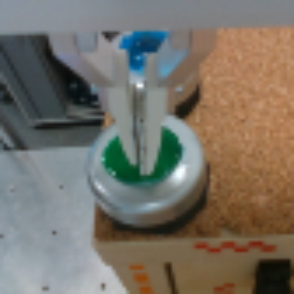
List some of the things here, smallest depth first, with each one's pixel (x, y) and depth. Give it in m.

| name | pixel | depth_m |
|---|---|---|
| silver metal bowl | [180, 190] | 0.196 |
| black plastic part | [274, 274] | 0.243 |
| black plastic part | [190, 103] | 0.261 |

